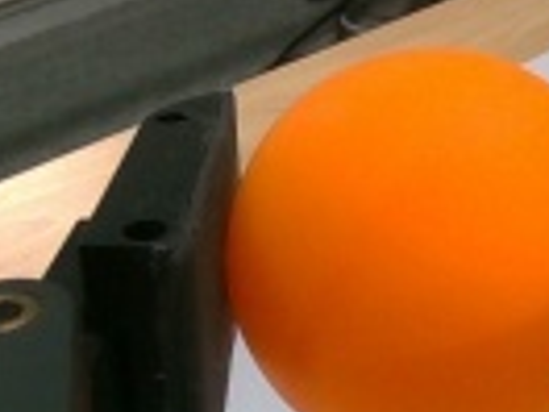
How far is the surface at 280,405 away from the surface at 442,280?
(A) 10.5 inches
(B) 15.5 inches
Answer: (A)
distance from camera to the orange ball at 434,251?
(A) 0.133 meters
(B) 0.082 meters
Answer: (B)
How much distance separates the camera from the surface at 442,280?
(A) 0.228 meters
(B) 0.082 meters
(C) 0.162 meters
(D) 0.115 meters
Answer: (B)
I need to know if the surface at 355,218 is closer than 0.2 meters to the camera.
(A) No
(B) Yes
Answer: (B)
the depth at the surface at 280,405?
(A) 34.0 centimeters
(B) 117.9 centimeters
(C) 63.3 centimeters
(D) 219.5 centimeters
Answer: (A)
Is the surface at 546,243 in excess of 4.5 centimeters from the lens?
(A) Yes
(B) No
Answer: (A)
